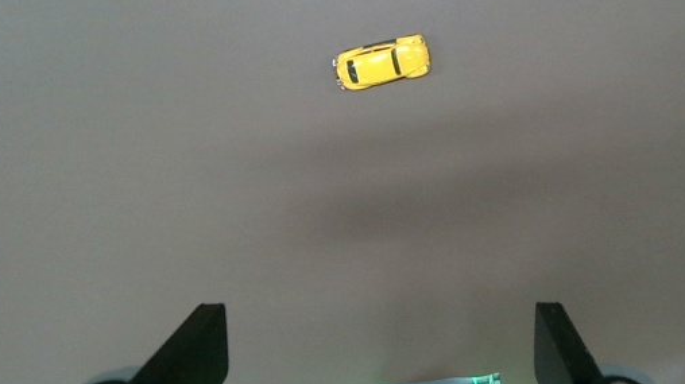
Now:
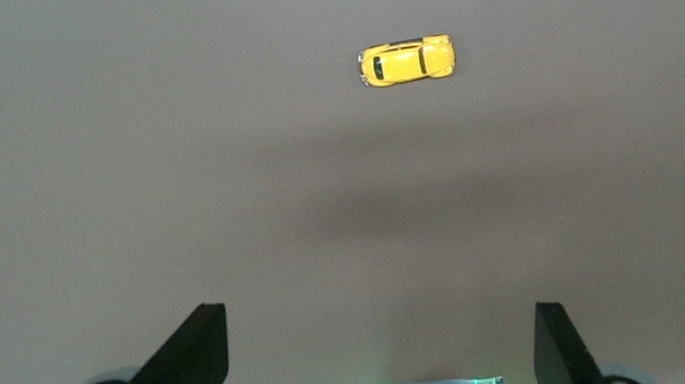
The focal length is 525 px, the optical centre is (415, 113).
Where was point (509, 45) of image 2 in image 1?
[483, 40]
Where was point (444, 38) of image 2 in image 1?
[417, 38]
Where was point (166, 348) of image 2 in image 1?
on the gripper
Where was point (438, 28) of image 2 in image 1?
[411, 29]
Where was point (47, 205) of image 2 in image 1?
[37, 226]
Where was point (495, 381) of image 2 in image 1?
[492, 378]
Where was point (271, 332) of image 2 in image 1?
[266, 339]
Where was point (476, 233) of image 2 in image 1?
[464, 231]
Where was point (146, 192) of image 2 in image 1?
[133, 207]
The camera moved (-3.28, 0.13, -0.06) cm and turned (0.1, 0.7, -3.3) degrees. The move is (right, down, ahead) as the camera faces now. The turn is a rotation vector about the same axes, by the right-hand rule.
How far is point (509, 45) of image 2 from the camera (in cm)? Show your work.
Same point in image 1: (483, 40)
Lens distortion: small
Without the rotation = (483, 40) rotated by (-0.1, -0.7, 3.3) degrees = (481, 45)
Parallax in x = 481 − 509 = -28 px
Pixels from centre = 481 − 415 = 66 px
Depth = (focal length × move right − pixels from centre × move ahead) ÷ parallax = (525 × (-3.28) − 66 × (-0.06)) ÷ (-28) = (-1722 − (-3.96)) ÷ (-28) = -1718.04 ÷ (-28) = 61.4 cm
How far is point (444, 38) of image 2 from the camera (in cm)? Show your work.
Same point in image 1: (417, 38)
Lens distortion: small
Without the rotation = (417, 38) rotated by (-0.1, -0.7, 3.3) degrees = (415, 39)
Parallax in x = 415 − 444 = -29 px
Pixels from centre = 415 − 415 = 0 px
Depth = (focal length × move right − pixels from centre × move ahead) ÷ parallax = (525 × (-3.28) − 0 × (-0.06)) ÷ (-29) = (-1722 − 0) ÷ (-29) = -1722 ÷ (-29) = 59.4 cm
